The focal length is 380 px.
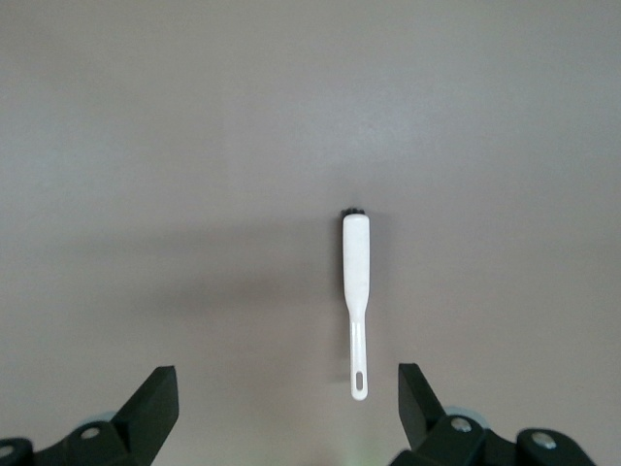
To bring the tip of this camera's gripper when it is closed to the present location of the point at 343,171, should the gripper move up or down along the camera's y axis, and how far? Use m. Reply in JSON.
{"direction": "up", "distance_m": 0.157}

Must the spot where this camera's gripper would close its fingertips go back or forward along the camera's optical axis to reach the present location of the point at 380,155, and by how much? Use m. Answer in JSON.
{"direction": "forward", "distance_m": 0.412}

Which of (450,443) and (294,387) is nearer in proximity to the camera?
(450,443)

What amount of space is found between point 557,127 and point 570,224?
0.15m

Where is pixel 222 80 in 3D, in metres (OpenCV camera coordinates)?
(-0.134, -0.229, 0.555)

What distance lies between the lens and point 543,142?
1.879 feet

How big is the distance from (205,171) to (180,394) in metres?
0.39

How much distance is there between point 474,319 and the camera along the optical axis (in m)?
0.62

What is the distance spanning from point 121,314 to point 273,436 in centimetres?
33.8

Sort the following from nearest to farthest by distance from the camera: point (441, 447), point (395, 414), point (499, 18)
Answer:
1. point (441, 447)
2. point (499, 18)
3. point (395, 414)

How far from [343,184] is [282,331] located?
0.859 feet

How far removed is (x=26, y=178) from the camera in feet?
1.90

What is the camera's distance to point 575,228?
0.60 metres

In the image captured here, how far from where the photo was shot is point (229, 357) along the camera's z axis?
635mm

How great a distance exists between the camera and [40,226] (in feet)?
1.95

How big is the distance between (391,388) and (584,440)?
364mm

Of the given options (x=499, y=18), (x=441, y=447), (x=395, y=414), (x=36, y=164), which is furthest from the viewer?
(x=395, y=414)

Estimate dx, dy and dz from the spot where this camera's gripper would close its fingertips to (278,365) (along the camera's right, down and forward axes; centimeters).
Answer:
(-4.7, 16.3, 47.4)

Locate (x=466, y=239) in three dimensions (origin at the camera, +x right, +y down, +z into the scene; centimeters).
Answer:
(24.6, 0.8, 60.0)

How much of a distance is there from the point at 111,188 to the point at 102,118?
10.6 centimetres

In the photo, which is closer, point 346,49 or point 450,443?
point 450,443

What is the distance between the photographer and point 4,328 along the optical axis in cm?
62.3

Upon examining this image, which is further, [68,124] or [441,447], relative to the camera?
[68,124]

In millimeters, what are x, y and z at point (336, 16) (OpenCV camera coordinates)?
(34, -316, 539)

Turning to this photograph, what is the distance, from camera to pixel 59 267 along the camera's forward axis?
0.60 m

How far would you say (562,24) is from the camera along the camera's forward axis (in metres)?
0.54

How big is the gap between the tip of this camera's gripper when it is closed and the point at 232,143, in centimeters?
46.7
